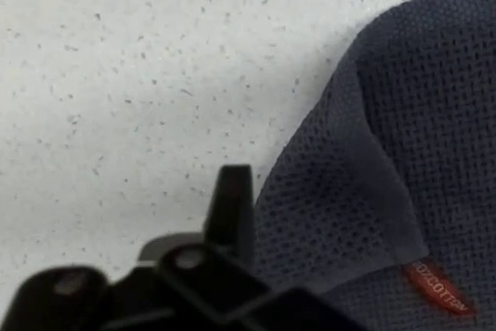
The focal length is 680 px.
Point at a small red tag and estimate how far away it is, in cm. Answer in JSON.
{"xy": [439, 286], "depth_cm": 32.7}
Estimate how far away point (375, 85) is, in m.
0.304
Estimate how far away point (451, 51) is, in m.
0.296
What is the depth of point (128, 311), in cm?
10.9
